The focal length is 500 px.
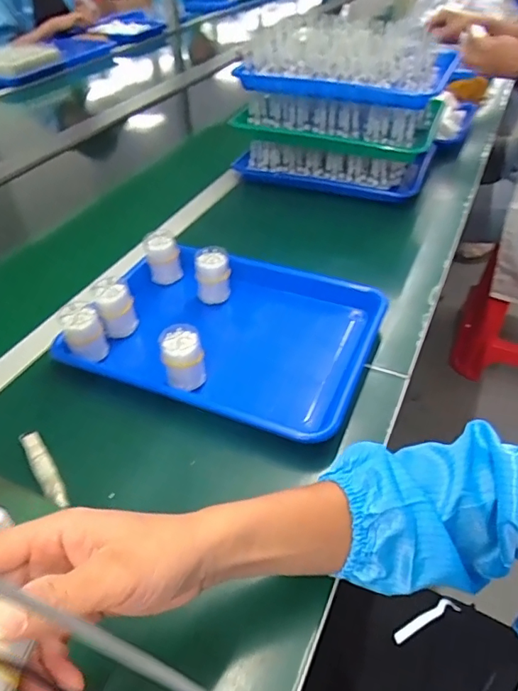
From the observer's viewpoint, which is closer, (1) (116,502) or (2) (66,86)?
(1) (116,502)

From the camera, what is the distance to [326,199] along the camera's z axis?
0.867 meters

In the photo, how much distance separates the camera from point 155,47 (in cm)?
228.8

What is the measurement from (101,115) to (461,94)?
5.539 feet

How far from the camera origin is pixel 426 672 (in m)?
0.460

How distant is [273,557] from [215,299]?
0.376 metres

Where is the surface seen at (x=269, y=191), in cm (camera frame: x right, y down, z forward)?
(2.0, -27.8, 90.2)

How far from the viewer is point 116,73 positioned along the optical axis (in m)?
2.030

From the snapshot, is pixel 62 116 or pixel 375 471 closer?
pixel 375 471

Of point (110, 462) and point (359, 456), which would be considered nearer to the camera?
point (359, 456)

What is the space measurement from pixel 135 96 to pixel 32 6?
1.626 ft

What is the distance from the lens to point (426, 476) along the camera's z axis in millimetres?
358

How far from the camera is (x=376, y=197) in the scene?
0.847 metres

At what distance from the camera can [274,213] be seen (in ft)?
2.846

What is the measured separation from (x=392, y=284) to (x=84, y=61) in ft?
5.755

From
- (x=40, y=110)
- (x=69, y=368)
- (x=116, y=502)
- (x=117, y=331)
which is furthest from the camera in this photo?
(x=40, y=110)

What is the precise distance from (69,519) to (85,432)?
0.804 feet

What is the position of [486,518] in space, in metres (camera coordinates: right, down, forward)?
(0.160, 0.121, 0.349)

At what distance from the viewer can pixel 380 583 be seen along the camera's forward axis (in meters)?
0.346

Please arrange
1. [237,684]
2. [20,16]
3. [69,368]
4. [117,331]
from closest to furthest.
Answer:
[237,684] → [69,368] → [117,331] → [20,16]

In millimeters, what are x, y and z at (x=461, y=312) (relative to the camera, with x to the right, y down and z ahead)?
(656, -105, 1610)

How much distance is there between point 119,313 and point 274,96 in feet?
1.673

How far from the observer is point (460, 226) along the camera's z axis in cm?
80.6
